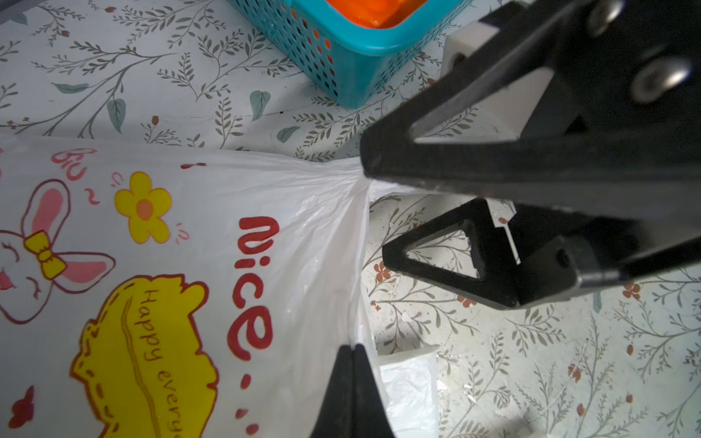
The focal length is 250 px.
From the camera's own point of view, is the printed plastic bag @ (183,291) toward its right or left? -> left
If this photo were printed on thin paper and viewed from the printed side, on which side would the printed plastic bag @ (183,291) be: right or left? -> left
